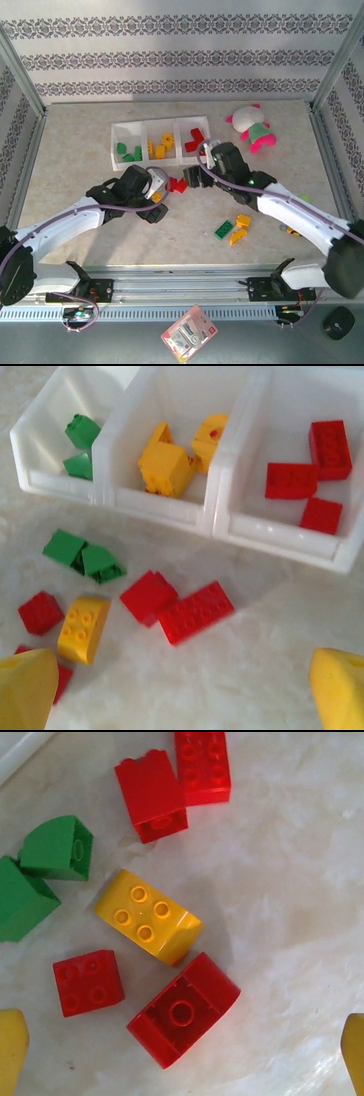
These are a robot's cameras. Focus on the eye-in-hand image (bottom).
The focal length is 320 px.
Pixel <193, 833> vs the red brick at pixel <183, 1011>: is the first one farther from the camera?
Yes.
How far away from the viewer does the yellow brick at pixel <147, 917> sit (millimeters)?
Maybe 182mm.
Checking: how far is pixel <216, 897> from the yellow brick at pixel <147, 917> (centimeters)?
About 4.6cm, straight-line.
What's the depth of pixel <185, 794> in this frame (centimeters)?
About 19.3cm from the camera.
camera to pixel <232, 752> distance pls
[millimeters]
I'd estimate 213mm.
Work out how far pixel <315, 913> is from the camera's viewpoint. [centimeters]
Looks like 19.6cm.
